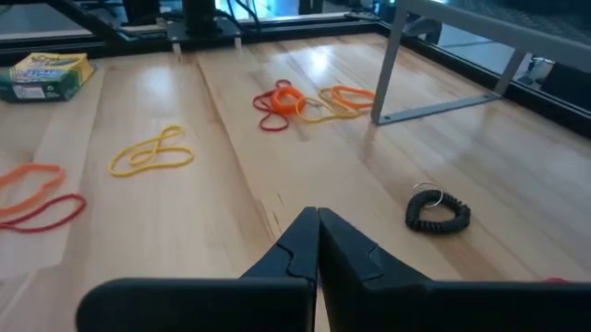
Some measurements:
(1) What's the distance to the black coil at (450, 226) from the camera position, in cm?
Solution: 22.4 centimetres.
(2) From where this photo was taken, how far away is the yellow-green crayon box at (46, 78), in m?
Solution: It's 0.364 metres away.
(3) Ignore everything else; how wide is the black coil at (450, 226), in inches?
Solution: About 2.0 inches.
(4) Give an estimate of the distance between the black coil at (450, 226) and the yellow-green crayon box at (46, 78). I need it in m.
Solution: That's roughly 0.470 metres.
